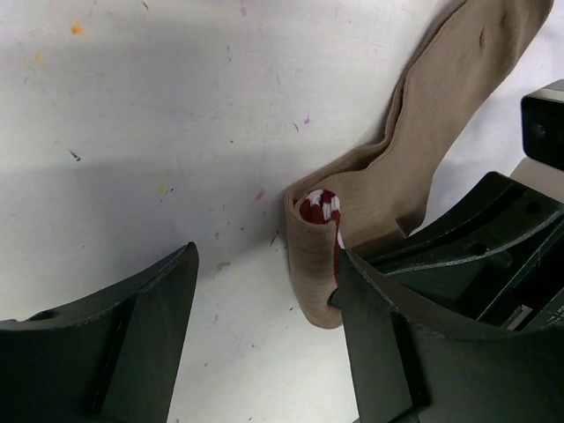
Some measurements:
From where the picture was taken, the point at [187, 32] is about 12.0 centimetres away.
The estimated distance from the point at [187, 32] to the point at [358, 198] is 12.2 centimetres.
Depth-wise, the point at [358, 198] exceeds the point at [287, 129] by 3.6 centimetres.
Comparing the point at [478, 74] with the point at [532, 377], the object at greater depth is the point at [478, 74].
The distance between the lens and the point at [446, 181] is 26.3 centimetres.
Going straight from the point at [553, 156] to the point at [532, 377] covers 21.0 centimetres.
